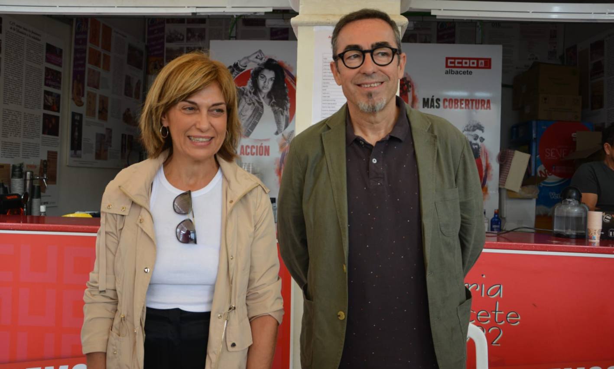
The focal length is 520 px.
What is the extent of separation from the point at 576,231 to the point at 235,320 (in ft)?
8.17

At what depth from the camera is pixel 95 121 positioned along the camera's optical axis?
568cm

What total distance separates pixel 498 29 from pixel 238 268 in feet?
18.1

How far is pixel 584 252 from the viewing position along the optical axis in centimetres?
282

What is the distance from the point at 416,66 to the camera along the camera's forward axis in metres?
4.93

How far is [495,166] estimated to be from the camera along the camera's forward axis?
16.2 ft

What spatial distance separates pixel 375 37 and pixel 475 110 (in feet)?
11.9

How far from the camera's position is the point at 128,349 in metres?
1.42

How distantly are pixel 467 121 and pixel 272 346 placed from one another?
3.91 m

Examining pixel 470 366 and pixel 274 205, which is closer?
pixel 470 366

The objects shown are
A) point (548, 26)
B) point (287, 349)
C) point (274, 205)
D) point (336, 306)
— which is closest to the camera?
point (336, 306)

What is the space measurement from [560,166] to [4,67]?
17.5ft

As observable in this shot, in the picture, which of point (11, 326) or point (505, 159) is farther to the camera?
point (505, 159)

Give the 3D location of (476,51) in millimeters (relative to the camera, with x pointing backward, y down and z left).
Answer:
(-4934, -1251, -1606)

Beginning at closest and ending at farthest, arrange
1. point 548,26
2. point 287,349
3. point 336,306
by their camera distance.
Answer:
1. point 336,306
2. point 287,349
3. point 548,26

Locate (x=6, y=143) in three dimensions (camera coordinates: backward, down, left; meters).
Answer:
(-4.41, -0.35, 2.54)

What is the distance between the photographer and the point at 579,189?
10.9 feet

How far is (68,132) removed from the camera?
5.24 m

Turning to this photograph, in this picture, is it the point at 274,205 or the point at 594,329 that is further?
the point at 274,205

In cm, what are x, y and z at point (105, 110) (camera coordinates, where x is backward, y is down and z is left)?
(-586, -83, 226)

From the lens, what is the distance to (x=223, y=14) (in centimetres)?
337

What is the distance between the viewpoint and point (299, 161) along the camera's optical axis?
1.67 m

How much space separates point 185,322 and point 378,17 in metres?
1.05
